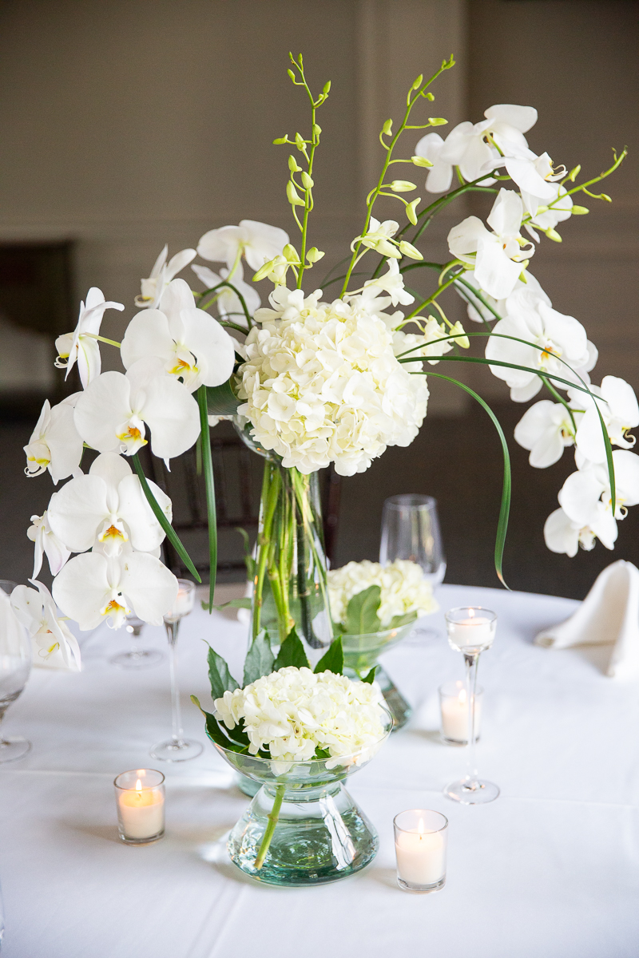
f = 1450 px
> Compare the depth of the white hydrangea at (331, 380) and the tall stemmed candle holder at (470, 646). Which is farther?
Farther: the tall stemmed candle holder
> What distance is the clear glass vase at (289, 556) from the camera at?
134 centimetres.
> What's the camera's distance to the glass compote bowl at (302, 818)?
Looks like 119 centimetres.
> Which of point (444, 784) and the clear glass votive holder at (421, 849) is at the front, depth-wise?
The clear glass votive holder at (421, 849) is nearer the lens.
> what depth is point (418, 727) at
Estimated at 147 centimetres.
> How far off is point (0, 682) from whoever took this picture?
About 137 centimetres.
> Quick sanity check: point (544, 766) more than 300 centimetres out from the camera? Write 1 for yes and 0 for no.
0
